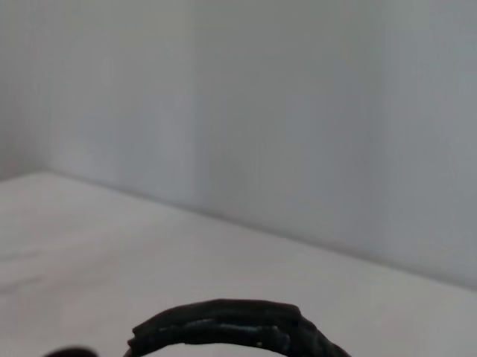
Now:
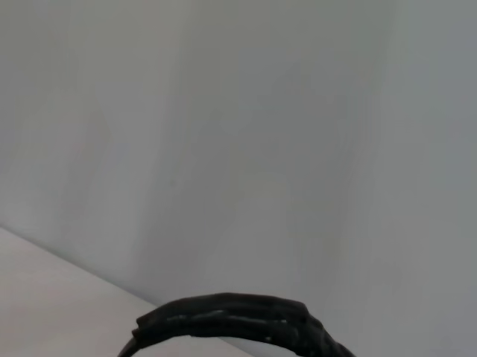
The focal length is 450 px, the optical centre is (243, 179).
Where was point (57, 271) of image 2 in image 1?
[130, 205]
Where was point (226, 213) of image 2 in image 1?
[264, 127]
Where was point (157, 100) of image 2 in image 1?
[176, 34]
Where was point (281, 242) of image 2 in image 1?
[319, 143]
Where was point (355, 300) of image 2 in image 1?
[395, 180]
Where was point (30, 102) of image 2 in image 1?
[61, 60]
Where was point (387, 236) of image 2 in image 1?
[416, 118]
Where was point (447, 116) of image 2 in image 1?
out of view
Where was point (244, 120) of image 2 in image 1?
[261, 35]
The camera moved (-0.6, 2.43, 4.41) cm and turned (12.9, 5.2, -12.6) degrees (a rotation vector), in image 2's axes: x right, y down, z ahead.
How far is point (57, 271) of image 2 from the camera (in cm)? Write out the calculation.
Match in image 1: (130, 205)
Lens distortion: small
With the camera's turn undone = (130, 205) rotated by (-12.9, -5.2, 12.6) degrees = (66, 279)
Parallax in x = 66 - 57 = 9 px, too small to triangulate
Depth by eye ~ 63.8 cm
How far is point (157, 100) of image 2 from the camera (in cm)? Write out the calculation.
Match in image 1: (176, 34)
Lens distortion: small
With the camera's turn undone = (176, 34) rotated by (-12.9, -5.2, 12.6) degrees = (160, 123)
Parallax in y = 123 - 100 = 23 px
Pixels from centre = 123 - 179 = -56 px
Depth = (focal length * move down - pixels from centre * move ahead) / parallax = (450 * 2.43 - (-56) * 4.41) / 23 = (1093.5 - (-246.96)) / 23 = 1340.46 / 23 = 58.3 cm
